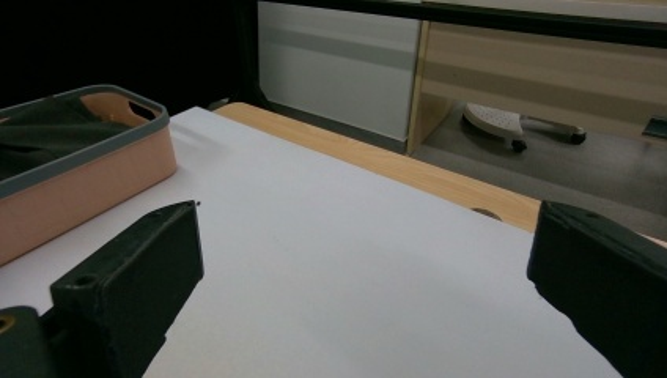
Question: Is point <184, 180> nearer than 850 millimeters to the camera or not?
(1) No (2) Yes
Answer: 2

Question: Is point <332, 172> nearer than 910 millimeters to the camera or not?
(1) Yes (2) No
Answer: 1

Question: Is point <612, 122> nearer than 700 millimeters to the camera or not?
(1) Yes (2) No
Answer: 2

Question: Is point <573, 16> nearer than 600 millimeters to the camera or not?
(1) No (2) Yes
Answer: 1

